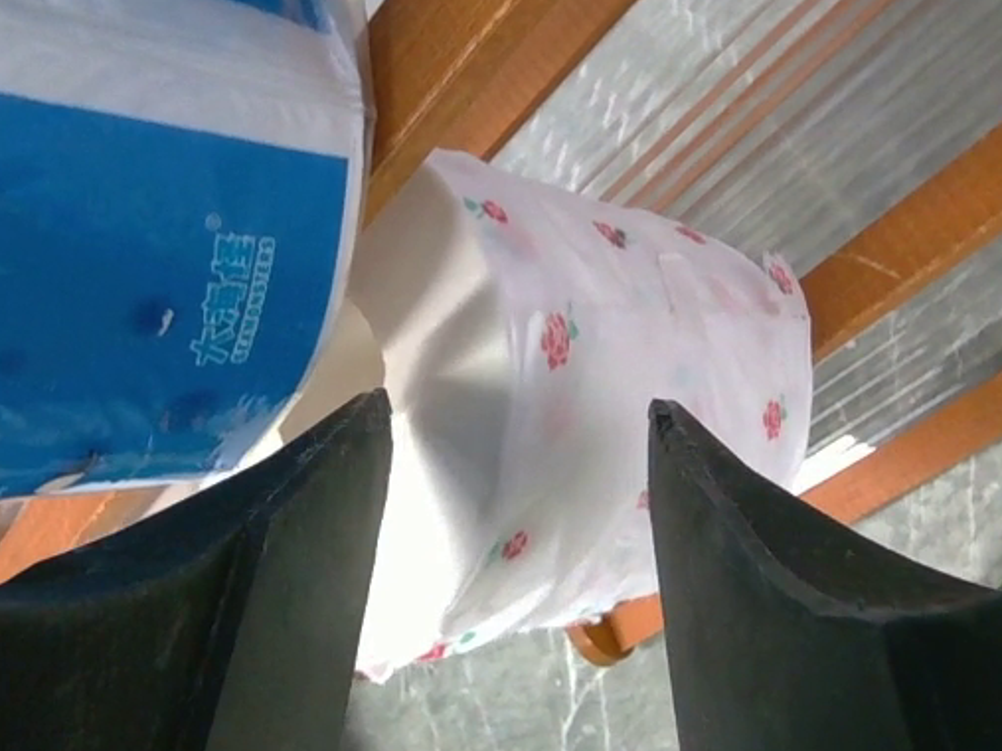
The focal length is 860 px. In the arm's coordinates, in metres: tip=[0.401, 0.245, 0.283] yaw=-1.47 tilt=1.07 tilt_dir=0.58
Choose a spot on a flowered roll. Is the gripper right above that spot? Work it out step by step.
Flowered roll: pixel (584, 372)
Going straight down, the gripper lands at: (514, 414)
Offset right in the image ~ 0.006 m
Offset up in the image ~ 0.006 m
Image right, in the arm's axes = (cos(yaw), sin(yaw)) = (cos(-1.47), sin(-1.47)) = (0.101, -0.995)
Image up, in the arm's axes = (-sin(yaw), cos(yaw)) = (0.995, 0.101)
Move = offset right * image right + offset up * image up = 0.006 * (0.101, -0.995) + 0.006 * (0.995, 0.101) = (0.007, -0.005) m
Goal = tip + move = (0.401, 0.245) + (0.007, -0.005) = (0.408, 0.240) m
Distance to move = sqrt(0.007**2 + (-0.005)**2) = 0.009 m
Lined up (within 0.02 m)? 0.009 < 0.02, so yes
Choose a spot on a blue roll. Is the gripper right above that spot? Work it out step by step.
Blue roll: pixel (12, 192)
Going straight down, the gripper lands at: (514, 414)
Offset right in the image ~ -0.002 m
Offset up in the image ~ 0.029 m
Image right, in the arm's axes = (cos(yaw), sin(yaw)) = (cos(-1.47), sin(-1.47)) = (0.101, -0.995)
Image up, in the arm's axes = (-sin(yaw), cos(yaw)) = (0.995, 0.101)
Move = offset right * image right + offset up * image up = -0.002 * (0.101, -0.995) + 0.029 * (0.995, 0.101) = (0.029, 0.005) m
Goal = tip + move = (0.401, 0.245) + (0.029, 0.005) = (0.430, 0.250) m
Distance to move = sqrt(0.029**2 + 0.005**2) = 0.029 m
Lined up (within 0.02 m)? 0.029 >= 0.02, so no
